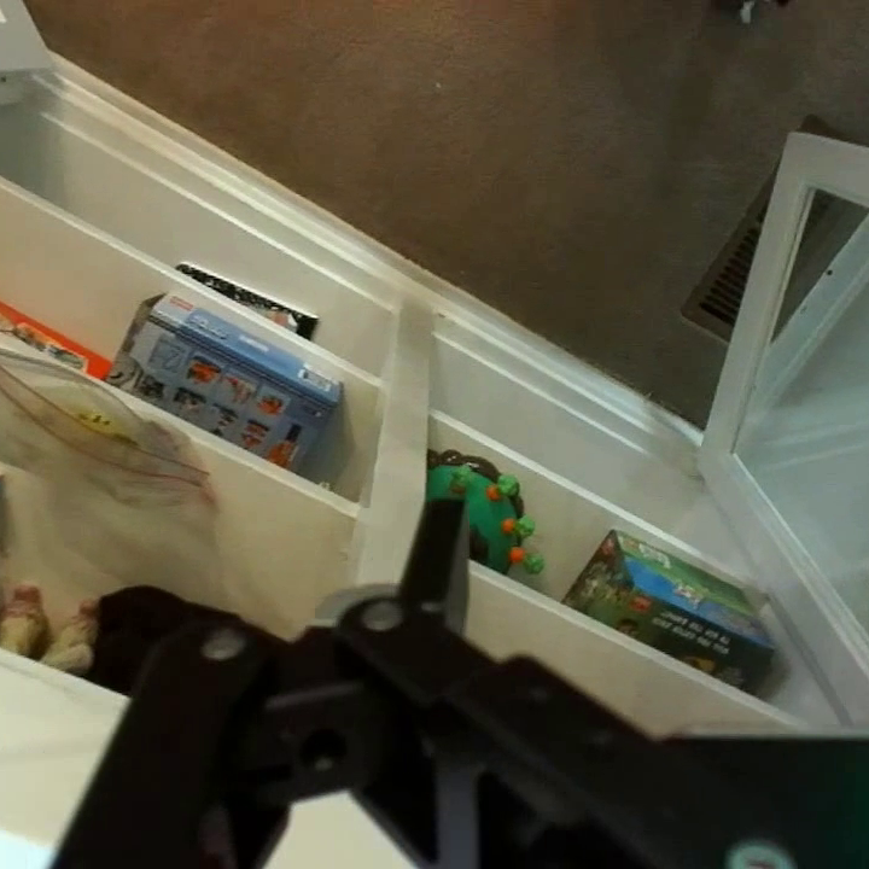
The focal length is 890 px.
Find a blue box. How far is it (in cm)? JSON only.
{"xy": [238, 380], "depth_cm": 85.9}
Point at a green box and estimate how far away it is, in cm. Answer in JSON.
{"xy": [672, 610], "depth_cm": 95.2}
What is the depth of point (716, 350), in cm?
141.6
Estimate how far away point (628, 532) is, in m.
1.047
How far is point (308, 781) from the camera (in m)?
0.116
